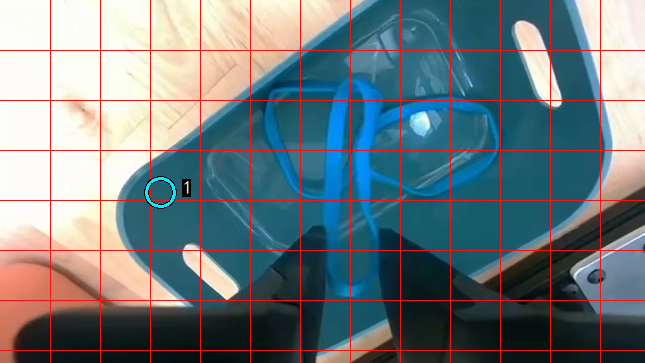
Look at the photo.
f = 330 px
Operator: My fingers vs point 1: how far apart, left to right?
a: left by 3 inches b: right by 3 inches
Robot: a
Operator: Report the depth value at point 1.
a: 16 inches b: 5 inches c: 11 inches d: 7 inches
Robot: b
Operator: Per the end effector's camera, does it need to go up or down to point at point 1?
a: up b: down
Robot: a
